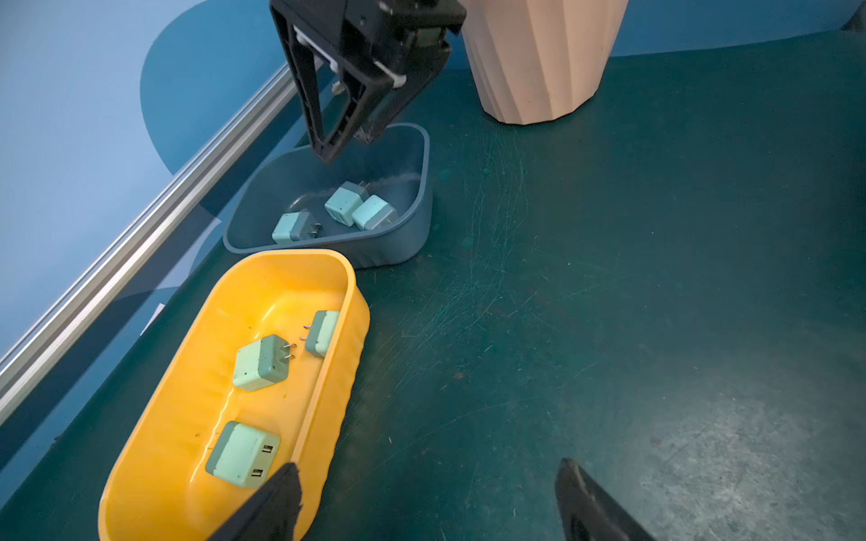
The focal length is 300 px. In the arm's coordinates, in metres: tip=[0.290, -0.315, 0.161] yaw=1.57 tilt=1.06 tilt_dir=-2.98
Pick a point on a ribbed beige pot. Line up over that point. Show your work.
Ribbed beige pot: pixel (539, 46)
Going straight down, the gripper lands at: (484, 477)
Gap right in the image ~ 0.100 m
Gap up in the image ~ 0.344 m
Image right, in the arm's axes = (cos(yaw), sin(yaw)) = (cos(1.57), sin(1.57)) = (0.001, 1.000)
Image up, in the arm's axes = (-sin(yaw), cos(yaw)) = (-1.000, 0.001)
Move = gap right * image right + gap up * image up = 0.100 * (0.001, 1.000) + 0.344 * (-1.000, 0.001) = (-0.344, 0.100) m
Goal = tip + move = (0.290, -0.315) + (-0.344, 0.100) = (-0.054, -0.215) m
Distance to move = sqrt((-0.344)**2 + 0.100**2) = 0.358 m
Lined up before the move (within 0.02 m)? 0.358 >= 0.02, so no
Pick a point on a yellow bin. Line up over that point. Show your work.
Yellow bin: pixel (163, 500)
Going straight down, the gripper lands at: (484, 477)
Gap right in the image ~ -0.252 m
Gap up in the image ~ -0.013 m
Image right, in the arm's axes = (cos(yaw), sin(yaw)) = (cos(1.57), sin(1.57)) = (0.001, 1.000)
Image up, in the arm's axes = (-sin(yaw), cos(yaw)) = (-1.000, 0.001)
Move = gap right * image right + gap up * image up = -0.252 * (0.001, 1.000) + (-0.013) * (-1.000, 0.001) = (0.013, -0.252) m
Goal = tip + move = (0.290, -0.315) + (0.013, -0.252) = (0.303, -0.567) m
Distance to move = sqrt(0.013**2 + (-0.252)**2) = 0.252 m
Lined up before the move (within 0.02 m)? 0.252 >= 0.02, so no
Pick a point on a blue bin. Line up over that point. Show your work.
Blue bin: pixel (296, 183)
Going straight down, the gripper lands at: (484, 477)
Gap right in the image ~ -0.225 m
Gap up in the image ~ 0.333 m
Image right, in the arm's axes = (cos(yaw), sin(yaw)) = (cos(1.57), sin(1.57)) = (0.001, 1.000)
Image up, in the arm's axes = (-sin(yaw), cos(yaw)) = (-1.000, 0.001)
Move = gap right * image right + gap up * image up = -0.225 * (0.001, 1.000) + 0.333 * (-1.000, 0.001) = (-0.333, -0.225) m
Goal = tip + move = (0.290, -0.315) + (-0.333, -0.225) = (-0.043, -0.540) m
Distance to move = sqrt((-0.333)**2 + (-0.225)**2) = 0.402 m
Lined up before the move (within 0.02 m)? 0.402 >= 0.02, so no
